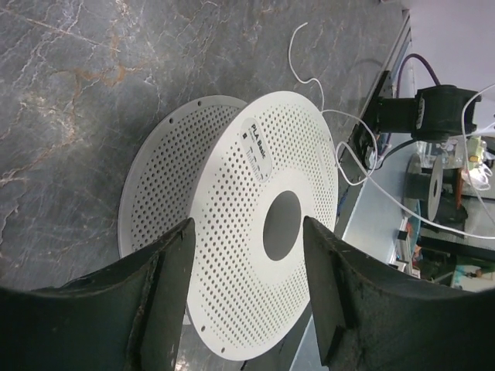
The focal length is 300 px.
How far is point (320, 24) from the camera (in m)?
0.370
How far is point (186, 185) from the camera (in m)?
0.238
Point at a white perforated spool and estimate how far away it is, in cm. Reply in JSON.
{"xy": [246, 299], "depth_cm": 20.2}
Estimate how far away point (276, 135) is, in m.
0.206
